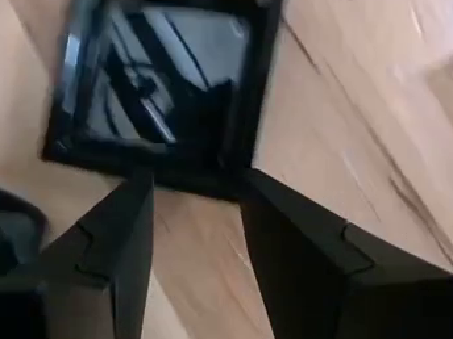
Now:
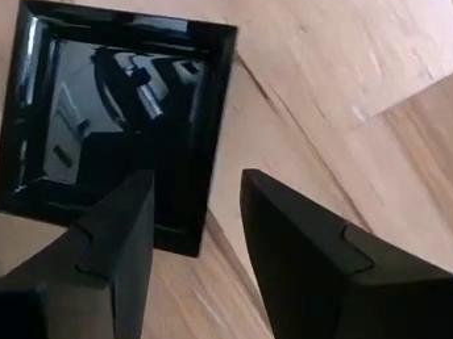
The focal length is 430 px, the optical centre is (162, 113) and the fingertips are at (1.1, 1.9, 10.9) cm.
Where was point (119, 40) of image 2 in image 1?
[168, 0]
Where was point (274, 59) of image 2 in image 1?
[317, 20]
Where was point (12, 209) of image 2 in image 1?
[61, 160]
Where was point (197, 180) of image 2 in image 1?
[241, 138]
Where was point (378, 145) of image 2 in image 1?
[419, 104]
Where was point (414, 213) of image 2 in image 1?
out of view
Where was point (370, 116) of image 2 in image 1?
[411, 75]
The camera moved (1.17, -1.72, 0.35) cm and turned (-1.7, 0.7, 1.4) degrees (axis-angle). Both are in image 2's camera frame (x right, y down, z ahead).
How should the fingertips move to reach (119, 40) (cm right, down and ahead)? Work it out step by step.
Same point in image 1: (168, 0)
Lens distortion: small
Corrected for the turn = (168, 0) rotated by (1.7, -0.7, -1.4) degrees = (160, -14)
Parallax in y = -14 − 40 = -54 px
Pixels from centre = -14 − 113 = -127 px
Depth = (focal length × move down − pixels from centre × move ahead) ÷ parallax = (430 × (-1.72) − (-127) × 0.35) ÷ (-54) = (-739.6 − (-44.45)) ÷ (-54) = -695.15 ÷ (-54) = 12.9 cm
Right of the camera = (x − centre x) × depth ÷ focal length = (119 − 162) × 12.9 ÷ 430 = -1.3 cm
Down from the camera = (y − centre y) × depth ÷ focal length = (40 − 113) × 12.9 ÷ 430 = -2.2 cm
From the fingertips = (right, down, depth) − fingertips = (-1.3, -2.2, 12.9) − (1.1, 1.9, 10.9) = (-2.4, -4.1, 2.0) cm
Would closing now pinch that exact spot? no
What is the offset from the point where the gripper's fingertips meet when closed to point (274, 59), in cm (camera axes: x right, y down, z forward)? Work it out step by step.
Same point in image 1: (317, 20)
Lens distortion: small
Corrected for the turn = (317, 20) rotated by (1.7, -0.7, -1.4) degrees = (310, 3)
Parallax in y = 3 − 59 = -56 px
Pixels from centre = 3 − 113 = -110 px
Depth = (focal length × move down − pixels from centre × move ahead) ÷ parallax = (430 × (-1.72) − (-110) × 0.35) ÷ (-56) = (-739.6 − (-38.5)) ÷ (-56) = -701.1 ÷ (-56) = 12.5 cm
Right of the camera = (x − centre x) × depth ÷ focal length = (274 − 162) × 12.5 ÷ 430 = 3.3 cm
Down from the camera = (y − centre y) × depth ÷ focal length = (59 − 113) × 12.5 ÷ 430 = -1.6 cm
From the fingertips = (right, down, depth) − fingertips = (3.3, -1.6, 12.5) − (1.1, 1.9, 10.9) = (2.2, -3.5, 1.6) cm
Would closing now pinch that exact spot? no
